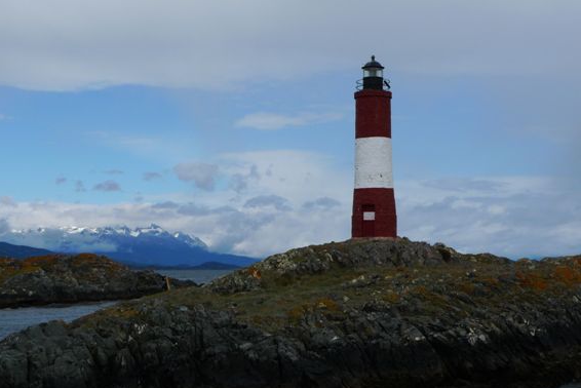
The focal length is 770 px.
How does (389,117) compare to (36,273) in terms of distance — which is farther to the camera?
(36,273)

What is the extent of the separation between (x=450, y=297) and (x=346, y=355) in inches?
249

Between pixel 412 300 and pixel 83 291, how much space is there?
2038 inches

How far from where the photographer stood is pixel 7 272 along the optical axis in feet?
237

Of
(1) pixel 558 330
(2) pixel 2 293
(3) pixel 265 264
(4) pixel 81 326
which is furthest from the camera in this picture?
(2) pixel 2 293

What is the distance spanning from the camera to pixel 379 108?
41.3 metres

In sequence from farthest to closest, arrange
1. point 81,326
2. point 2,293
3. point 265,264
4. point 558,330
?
1. point 2,293
2. point 265,264
3. point 558,330
4. point 81,326

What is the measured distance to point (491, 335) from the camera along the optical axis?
2769 centimetres

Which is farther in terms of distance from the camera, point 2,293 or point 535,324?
point 2,293

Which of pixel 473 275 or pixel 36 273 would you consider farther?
pixel 36 273

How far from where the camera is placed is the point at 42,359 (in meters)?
22.5

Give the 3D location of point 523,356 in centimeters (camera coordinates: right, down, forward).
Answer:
(836, 585, 2794)

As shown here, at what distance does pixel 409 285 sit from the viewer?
3047cm

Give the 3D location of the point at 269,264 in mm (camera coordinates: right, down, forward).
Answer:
(-987, 3299, 36270)

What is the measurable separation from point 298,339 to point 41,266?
55.7 m

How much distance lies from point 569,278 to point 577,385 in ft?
26.4

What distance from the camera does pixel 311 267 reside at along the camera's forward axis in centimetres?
3602

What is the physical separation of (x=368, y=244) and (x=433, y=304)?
1055 cm

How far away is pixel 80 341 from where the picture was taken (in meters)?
23.6

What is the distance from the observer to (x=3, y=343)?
77.6 ft

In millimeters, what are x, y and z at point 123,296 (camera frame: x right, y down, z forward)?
(-16686, 10218, 77063)

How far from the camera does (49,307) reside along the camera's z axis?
66.6 metres

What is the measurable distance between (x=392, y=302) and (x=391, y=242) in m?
11.8
